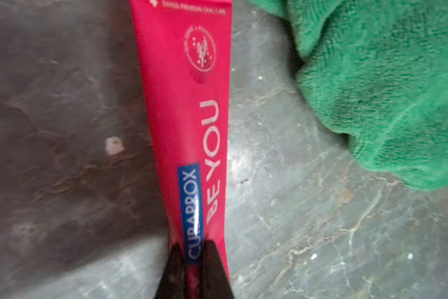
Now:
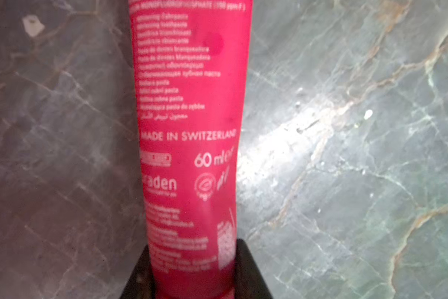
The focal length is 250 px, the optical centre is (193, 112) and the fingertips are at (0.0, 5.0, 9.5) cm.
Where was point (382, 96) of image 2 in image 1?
[324, 246]
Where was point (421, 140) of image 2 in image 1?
[335, 276]
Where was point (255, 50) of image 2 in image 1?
[266, 202]
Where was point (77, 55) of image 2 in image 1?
[142, 178]
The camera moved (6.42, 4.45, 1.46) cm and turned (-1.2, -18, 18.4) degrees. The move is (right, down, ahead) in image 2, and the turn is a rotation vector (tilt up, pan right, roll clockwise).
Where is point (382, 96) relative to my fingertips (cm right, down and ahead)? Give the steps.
In image 1: (324, 246)
Lens distortion: small
Corrected for the turn = (324, 246) rotated by (1.2, 18, -18.4) degrees = (497, 202)
Shift in x = 497 − 382 = 115 px
Pixels from centre = 497 − 193 = 304 px
Depth = (focal length × move right − pixels from centre × move ahead) / shift = (250 × 6.42 − 304 × 1.46) / 115 = (1605 − 443.84) / 115 = 1161.16 / 115 = 10.1 cm
Right of the camera = (x − centre x) × depth / focal length = (382 − 193) × 10.1 / 250 = 7.6 cm
Down from the camera = (y − centre y) × depth / focal length = (96 − 112) × 10.1 / 250 = -0.6 cm
Offset = (right, down, depth) − fingertips = (7.6, -0.6, 10.1) − (0.0, 5.0, 9.5) = (7.6, -5.6, 0.6) cm
Between the fingers? no
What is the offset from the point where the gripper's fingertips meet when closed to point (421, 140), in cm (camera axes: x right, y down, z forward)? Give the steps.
In image 1: (335, 276)
Lens distortion: small
Corrected for the turn = (335, 276) rotated by (1.2, 18, -18.4) degrees = (529, 237)
Shift in x = 529 − 421 = 108 px
Pixels from centre = 529 − 193 = 336 px
Depth = (focal length × move right − pixels from centre × move ahead) / shift = (250 × 6.42 − 336 × 1.46) / 108 = (1605 − 490.56) / 108 = 1114.44 / 108 = 10.3 cm
Right of the camera = (x − centre x) × depth / focal length = (421 − 193) × 10.3 / 250 = 9.4 cm
Down from the camera = (y − centre y) × depth / focal length = (140 − 112) × 10.3 / 250 = 1.2 cm
Offset = (right, down, depth) − fingertips = (9.4, 1.2, 10.3) − (0.0, 5.0, 9.5) = (9.4, -3.8, 0.8) cm
Between the fingers? no
